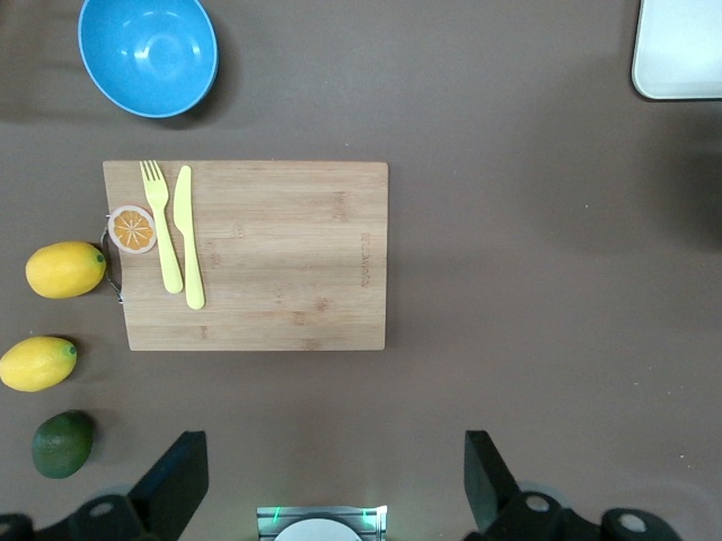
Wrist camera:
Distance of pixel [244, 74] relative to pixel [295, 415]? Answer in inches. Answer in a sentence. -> As the crow flies, pixel [295, 415] to pixel [244, 74] is 17.2 in.
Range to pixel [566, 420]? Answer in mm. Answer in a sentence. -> The depth of pixel [566, 420] is 624 mm.
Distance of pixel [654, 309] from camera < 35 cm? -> No
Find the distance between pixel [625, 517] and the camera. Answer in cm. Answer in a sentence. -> The z-distance from the camera to pixel [625, 517] is 9.7 cm.
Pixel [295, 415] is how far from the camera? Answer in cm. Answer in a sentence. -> Looking through the camera, pixel [295, 415] is about 60.5 cm away.
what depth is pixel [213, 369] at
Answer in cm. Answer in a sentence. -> In this image, the depth of pixel [213, 369] is roughly 58.3 cm.
